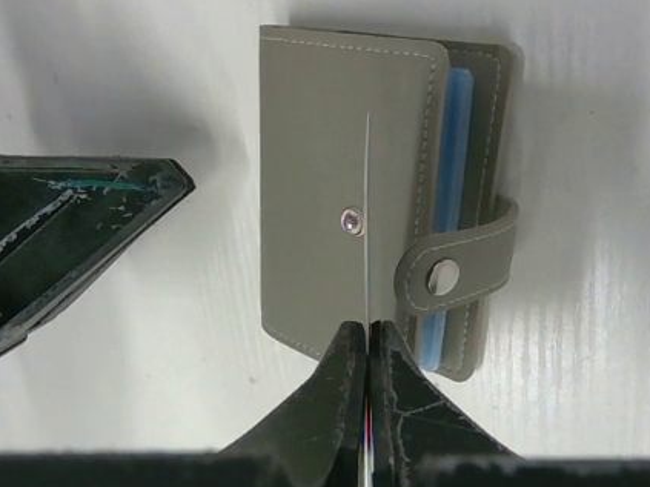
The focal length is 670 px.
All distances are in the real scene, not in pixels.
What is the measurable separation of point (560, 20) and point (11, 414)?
374mm

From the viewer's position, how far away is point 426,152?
17.5 centimetres

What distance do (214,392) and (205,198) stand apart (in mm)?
87

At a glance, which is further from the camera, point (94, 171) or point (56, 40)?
point (56, 40)

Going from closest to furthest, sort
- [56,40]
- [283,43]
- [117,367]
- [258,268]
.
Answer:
[283,43] → [258,268] → [56,40] → [117,367]

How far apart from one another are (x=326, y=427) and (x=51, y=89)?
26.1 centimetres

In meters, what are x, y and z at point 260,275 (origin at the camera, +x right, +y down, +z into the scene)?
(-0.022, 0.012, 0.238)

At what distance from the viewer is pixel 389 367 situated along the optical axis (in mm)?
109

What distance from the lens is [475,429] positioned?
0.272 ft

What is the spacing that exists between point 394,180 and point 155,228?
5.33 inches

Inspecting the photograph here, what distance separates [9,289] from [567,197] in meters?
0.179

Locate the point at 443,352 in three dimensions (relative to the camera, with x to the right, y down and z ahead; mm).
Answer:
(38, 35, 208)

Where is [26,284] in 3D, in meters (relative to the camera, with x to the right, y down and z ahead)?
(-0.097, 0.014, 0.226)

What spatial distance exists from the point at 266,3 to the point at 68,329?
20.4cm

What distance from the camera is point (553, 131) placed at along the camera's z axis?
0.179 m

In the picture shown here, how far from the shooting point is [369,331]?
0.446ft

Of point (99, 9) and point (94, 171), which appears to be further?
point (99, 9)

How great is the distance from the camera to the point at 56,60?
0.293m

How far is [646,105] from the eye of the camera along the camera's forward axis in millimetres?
164

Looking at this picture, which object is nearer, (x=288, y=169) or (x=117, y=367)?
(x=288, y=169)

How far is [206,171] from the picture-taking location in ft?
0.849

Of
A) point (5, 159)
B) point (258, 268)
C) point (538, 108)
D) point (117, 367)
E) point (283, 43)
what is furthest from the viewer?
point (117, 367)

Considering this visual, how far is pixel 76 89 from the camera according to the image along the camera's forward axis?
29.0 cm
